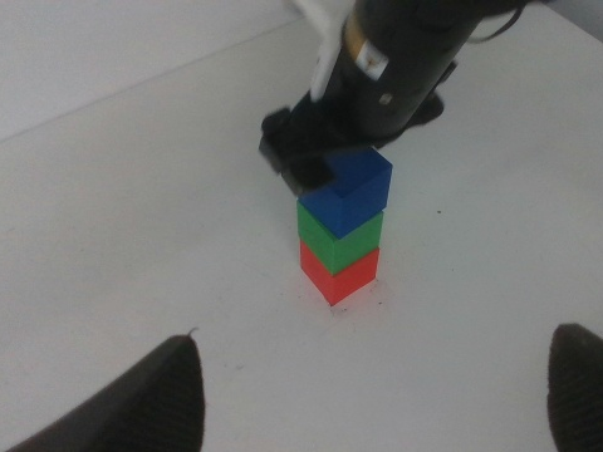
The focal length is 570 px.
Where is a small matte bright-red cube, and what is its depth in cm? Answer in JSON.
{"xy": [338, 284], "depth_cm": 48.9}
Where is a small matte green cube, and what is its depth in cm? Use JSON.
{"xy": [338, 251], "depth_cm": 44.7}
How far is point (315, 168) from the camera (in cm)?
37.9
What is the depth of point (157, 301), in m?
0.507
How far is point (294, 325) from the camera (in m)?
0.501
